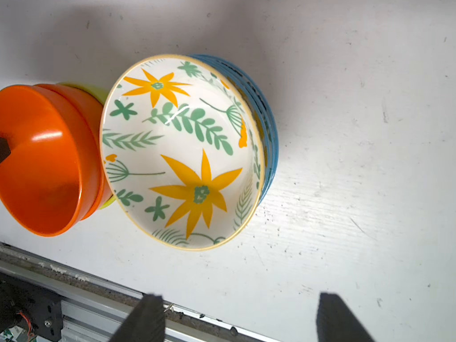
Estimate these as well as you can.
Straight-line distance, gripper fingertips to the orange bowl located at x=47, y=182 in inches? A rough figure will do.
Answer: 11
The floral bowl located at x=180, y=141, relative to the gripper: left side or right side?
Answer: left
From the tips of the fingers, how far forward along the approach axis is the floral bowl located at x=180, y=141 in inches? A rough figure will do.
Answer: 6
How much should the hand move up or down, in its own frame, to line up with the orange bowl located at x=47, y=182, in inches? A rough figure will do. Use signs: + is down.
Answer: 3
